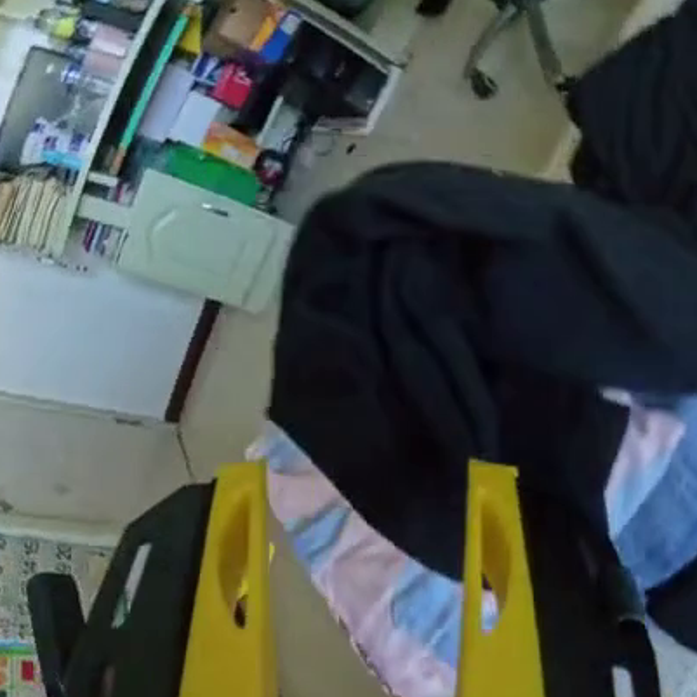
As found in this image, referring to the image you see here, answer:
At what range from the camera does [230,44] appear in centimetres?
148.1

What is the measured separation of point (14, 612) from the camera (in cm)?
111.2

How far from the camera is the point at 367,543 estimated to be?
0.296m

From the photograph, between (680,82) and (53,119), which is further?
(53,119)

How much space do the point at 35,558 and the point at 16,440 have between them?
0.639 m

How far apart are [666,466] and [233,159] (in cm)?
188.1

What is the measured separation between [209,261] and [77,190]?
512 mm

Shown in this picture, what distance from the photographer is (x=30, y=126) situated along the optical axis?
1.514 metres

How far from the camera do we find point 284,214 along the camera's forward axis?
206.7 cm

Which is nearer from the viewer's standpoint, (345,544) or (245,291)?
(345,544)

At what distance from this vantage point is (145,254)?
63.85 inches

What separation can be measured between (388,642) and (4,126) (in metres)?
2.030

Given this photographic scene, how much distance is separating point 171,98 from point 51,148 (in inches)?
17.68

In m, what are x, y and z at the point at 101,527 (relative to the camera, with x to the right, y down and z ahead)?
(-0.918, 0.607, 1.593)

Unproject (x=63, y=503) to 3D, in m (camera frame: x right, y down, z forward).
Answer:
(-1.073, 0.516, 1.599)

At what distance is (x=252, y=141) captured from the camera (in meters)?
1.830

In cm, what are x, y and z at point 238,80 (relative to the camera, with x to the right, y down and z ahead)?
(-40.5, -101.7, 174.2)

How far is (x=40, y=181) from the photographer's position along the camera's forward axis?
139.8 centimetres

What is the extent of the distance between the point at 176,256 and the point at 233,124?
1.882ft

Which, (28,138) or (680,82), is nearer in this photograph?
(680,82)

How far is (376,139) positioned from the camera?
1.630 meters
